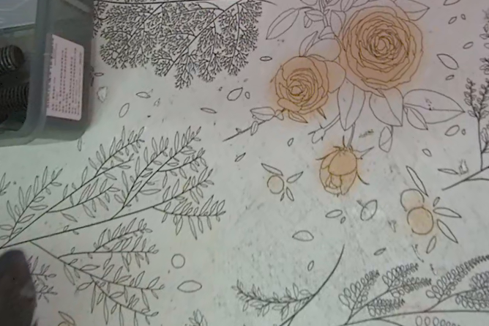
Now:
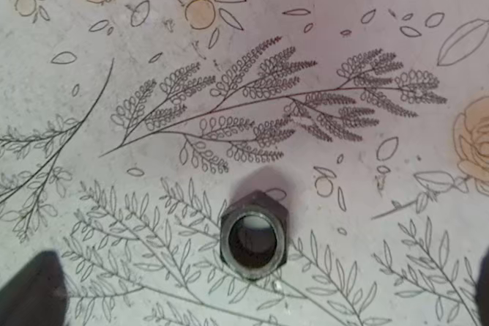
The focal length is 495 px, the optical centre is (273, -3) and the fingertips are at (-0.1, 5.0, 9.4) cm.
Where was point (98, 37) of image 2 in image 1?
[332, 223]
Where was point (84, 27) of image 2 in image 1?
[321, 212]
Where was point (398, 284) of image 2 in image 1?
out of view
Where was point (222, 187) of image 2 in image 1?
out of view
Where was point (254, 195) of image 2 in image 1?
out of view
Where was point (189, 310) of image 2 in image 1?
out of view
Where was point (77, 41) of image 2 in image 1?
[315, 223]
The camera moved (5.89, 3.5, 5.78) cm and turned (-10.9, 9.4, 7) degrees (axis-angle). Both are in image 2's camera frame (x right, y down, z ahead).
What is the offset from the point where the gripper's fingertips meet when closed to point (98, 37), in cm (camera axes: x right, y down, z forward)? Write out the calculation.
Match in image 1: (332, 223)
Lens distortion: small
With the camera's turn undone = (332, 223) rotated by (10.9, -9.4, -7) degrees = (269, 112)
Disparity in x = 269 - 98 = 171 px
Pixels from centre = 269 - 273 = -4 px
Depth = (focal length × move right - pixels from centre × move ahead) / disparity = (495 × 5.89 - (-4) × 5.78) / 171 = (2915.55 - (-23.12)) / 171 = 2938.67 / 171 = 17.2 cm
Right of the camera = (x - centre x) × depth / focal length = (98 - 273) × 17.2 / 495 = -6.1 cm
Down from the camera = (y - centre y) × depth / focal length = (37 - (-3)) × 17.2 / 495 = 1.4 cm
From the fingertips = (right, down, depth) - fingertips = (-6.1, 1.4, 17.2) - (-0.1, 5.0, 9.4) = (-6.0, -3.6, 7.8) cm
Between the fingers? no
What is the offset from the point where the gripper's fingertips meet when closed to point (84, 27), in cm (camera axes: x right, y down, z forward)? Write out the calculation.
Match in image 1: (321, 212)
Lens distortion: small
With the camera's turn undone = (321, 212) rotated by (10.9, -9.4, -7) degrees = (258, 105)
Disparity in x = 258 - 84 = 174 px
Pixels from centre = 258 - 273 = -15 px
Depth = (focal length × move right - pixels from centre × move ahead) / disparity = (495 × 5.89 - (-15) × 5.78) / 174 = (2915.55 - (-86.7)) / 174 = 3002.25 / 174 = 17.3 cm
Right of the camera = (x - centre x) × depth / focal length = (84 - 273) × 17.3 / 495 = -6.6 cm
Down from the camera = (y - centre y) × depth / focal length = (27 - (-3)) × 17.3 / 495 = 1.0 cm
From the fingertips = (right, down, depth) - fingertips = (-6.6, 1.0, 17.3) - (-0.1, 5.0, 9.4) = (-6.5, -4.0, 7.9) cm
Between the fingers? no
